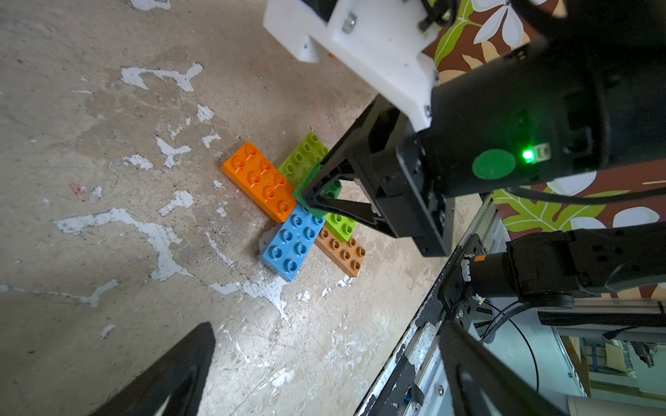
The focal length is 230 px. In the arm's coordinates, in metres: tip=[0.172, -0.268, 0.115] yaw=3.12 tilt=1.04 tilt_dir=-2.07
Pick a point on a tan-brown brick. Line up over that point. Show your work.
Tan-brown brick: at (344, 254)
Going straight down, the gripper lands at: (242, 325)
Gap right in the picture ≈ 0.088 m
Gap up in the picture ≈ 0.058 m
Picture right, in the arm's axes = (cos(yaw), sin(yaw)) = (cos(3.12), sin(3.12)) = (-1.000, 0.022)
Picture up, in the arm's axes = (-sin(yaw), cos(yaw)) = (-0.022, -1.000)
Move = gap right × picture right + gap up × picture up = 0.088 × (-1.000, 0.022) + 0.058 × (-0.022, -1.000) = (-0.089, -0.056) m
Goal = tip + move = (0.172, -0.268) + (-0.089, -0.056) = (0.083, -0.324) m
Length of the move = √((-0.089)² + (-0.056)²) = 0.105 m
Lined up before moving (within 0.02 m)? 0.105 ≥ 0.02, so no
